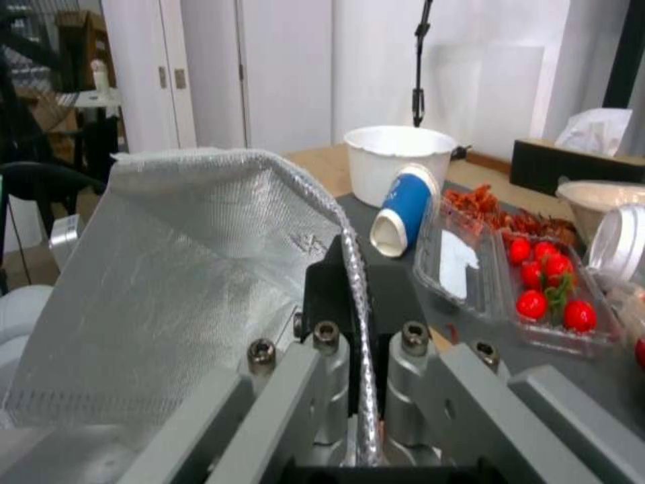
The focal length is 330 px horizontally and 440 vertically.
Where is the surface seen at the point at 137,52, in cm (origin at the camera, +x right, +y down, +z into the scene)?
(-52.2, -40.1, 90.9)

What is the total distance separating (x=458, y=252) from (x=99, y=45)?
12.387 feet

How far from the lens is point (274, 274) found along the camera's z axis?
193 millimetres

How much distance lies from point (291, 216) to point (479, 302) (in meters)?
0.293

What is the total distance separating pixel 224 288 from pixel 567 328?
366 millimetres

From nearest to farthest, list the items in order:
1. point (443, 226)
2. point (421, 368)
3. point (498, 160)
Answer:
point (421, 368) < point (443, 226) < point (498, 160)

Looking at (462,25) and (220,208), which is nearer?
(220,208)

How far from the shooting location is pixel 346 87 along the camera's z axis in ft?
4.532

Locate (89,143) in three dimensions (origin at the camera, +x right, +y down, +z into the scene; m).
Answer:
(-1.243, -0.394, 1.718)

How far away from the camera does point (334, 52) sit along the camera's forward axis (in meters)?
1.394

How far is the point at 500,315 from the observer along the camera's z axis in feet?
1.127

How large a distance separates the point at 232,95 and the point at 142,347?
3.522 ft

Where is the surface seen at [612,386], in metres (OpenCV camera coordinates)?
(0.279, 0.104, 0.313)

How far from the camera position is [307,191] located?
0.468ft

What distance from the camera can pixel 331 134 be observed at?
1.414m

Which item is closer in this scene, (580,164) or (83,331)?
(83,331)

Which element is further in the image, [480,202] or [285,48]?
[285,48]

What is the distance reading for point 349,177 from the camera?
0.846 m

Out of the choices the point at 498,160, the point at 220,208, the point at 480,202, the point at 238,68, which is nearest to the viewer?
the point at 220,208

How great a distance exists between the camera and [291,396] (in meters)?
0.071

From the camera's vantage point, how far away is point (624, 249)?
14.90 inches

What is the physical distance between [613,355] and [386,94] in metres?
0.998

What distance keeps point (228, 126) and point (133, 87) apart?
311mm
